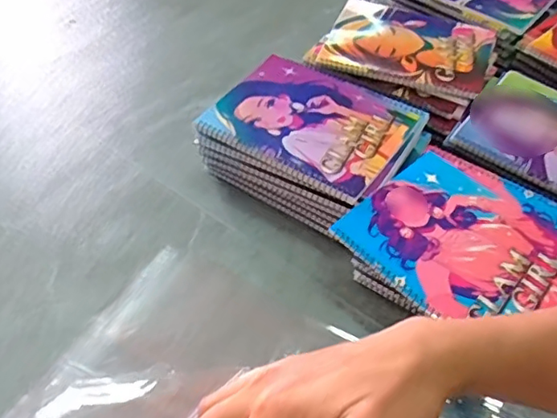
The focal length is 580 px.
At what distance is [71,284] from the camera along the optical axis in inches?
23.22

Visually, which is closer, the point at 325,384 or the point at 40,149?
the point at 325,384

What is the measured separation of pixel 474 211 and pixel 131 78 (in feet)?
1.637

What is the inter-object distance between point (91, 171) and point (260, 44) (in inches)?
12.65

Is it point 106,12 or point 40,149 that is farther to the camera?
point 106,12

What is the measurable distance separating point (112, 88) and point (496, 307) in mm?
563

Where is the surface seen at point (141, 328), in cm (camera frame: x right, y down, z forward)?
(-12.5, 11.2, 55.0)

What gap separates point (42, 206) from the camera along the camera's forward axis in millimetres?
662

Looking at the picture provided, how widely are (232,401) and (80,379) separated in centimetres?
30.6

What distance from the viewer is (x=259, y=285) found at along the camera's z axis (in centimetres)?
57.4

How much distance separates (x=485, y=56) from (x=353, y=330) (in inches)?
16.23

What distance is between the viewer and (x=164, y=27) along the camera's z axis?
0.876 metres

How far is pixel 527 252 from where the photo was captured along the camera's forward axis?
508 millimetres

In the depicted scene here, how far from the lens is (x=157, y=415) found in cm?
49.6

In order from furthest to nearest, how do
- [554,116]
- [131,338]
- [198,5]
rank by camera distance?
[198,5]
[554,116]
[131,338]

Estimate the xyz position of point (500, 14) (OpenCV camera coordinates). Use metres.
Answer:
(0.297, -0.258, 0.760)

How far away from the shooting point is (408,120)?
627 millimetres

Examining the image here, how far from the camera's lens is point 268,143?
0.605m

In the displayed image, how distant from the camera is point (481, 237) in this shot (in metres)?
0.520

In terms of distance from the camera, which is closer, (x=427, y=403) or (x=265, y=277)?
(x=427, y=403)

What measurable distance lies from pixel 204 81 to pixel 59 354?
1.389 ft

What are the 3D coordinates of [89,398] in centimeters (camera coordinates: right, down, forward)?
(-15.8, 16.1, 50.3)

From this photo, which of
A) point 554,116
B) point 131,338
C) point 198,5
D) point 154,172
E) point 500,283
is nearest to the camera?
point 500,283
